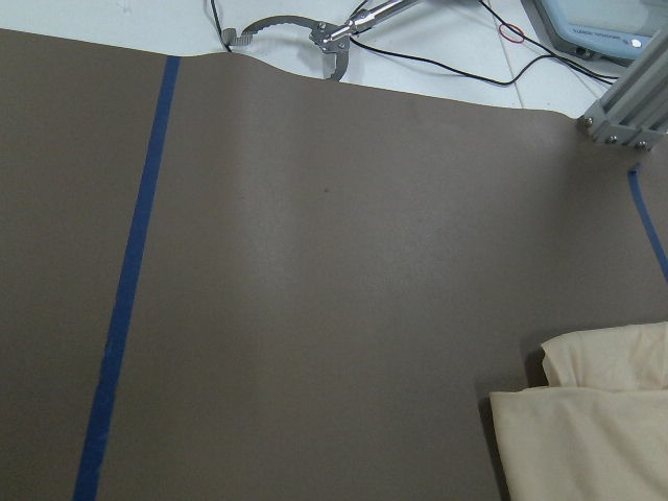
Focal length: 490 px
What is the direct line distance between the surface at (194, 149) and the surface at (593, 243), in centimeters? approx. 31.3 cm
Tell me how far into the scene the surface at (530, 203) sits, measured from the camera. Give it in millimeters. approx. 390 mm
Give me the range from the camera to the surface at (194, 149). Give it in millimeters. approx. 340 mm
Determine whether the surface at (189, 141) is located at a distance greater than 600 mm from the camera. no
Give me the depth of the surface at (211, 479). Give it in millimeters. approx. 241 mm
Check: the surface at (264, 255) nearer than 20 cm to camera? no
